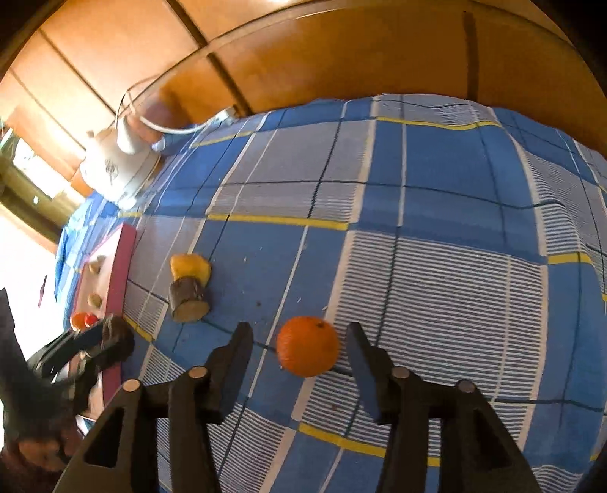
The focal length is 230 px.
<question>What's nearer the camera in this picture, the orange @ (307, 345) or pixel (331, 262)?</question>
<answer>orange @ (307, 345)</answer>
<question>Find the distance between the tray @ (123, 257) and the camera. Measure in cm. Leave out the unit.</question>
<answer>27.3</answer>
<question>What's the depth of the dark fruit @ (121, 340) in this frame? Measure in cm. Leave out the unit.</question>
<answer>14.6</answer>
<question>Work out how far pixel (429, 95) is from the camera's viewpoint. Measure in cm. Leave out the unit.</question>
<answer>22.1</answer>
